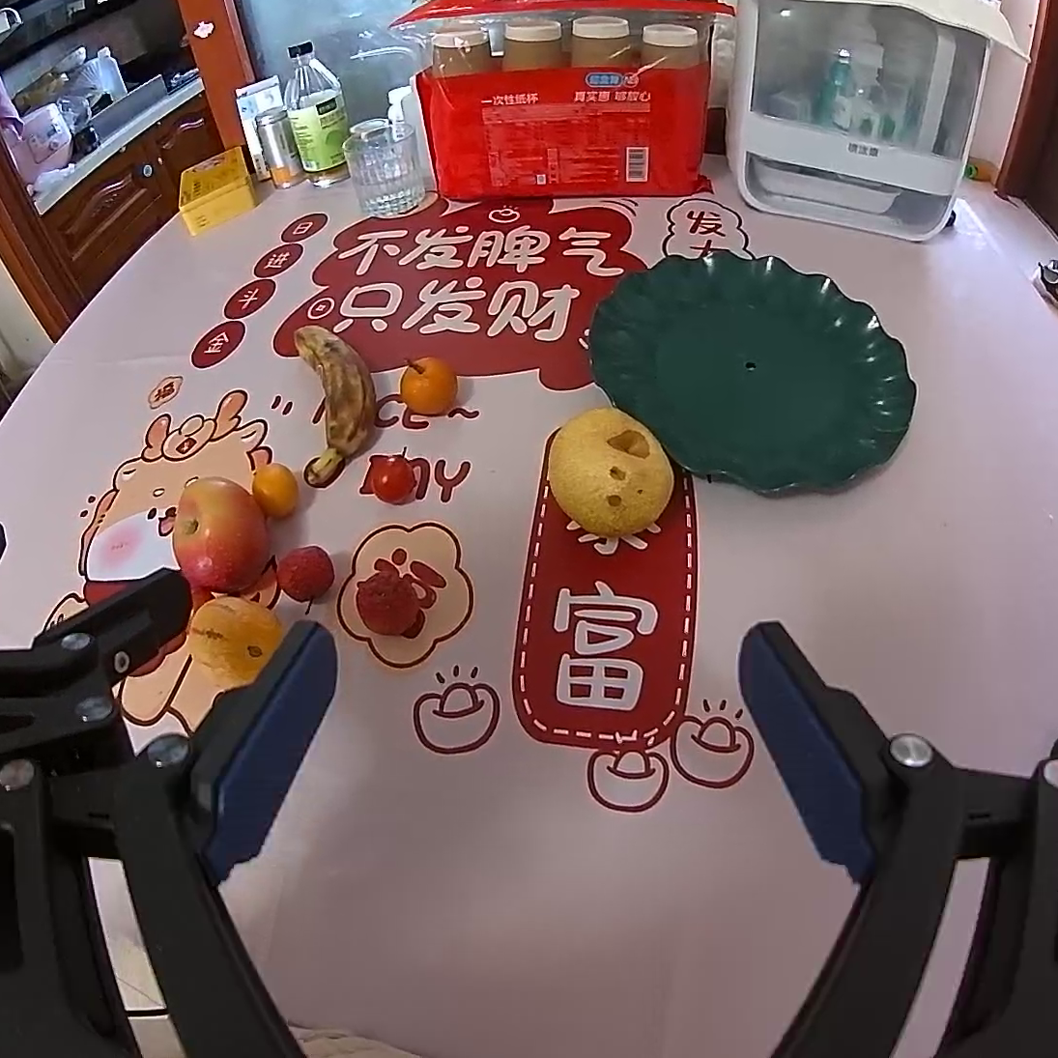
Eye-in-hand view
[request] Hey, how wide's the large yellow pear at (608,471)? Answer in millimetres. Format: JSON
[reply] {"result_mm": 72}
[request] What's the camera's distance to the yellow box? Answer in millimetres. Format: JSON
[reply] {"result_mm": 627}
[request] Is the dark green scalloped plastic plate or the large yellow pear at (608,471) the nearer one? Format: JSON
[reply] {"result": "large yellow pear"}
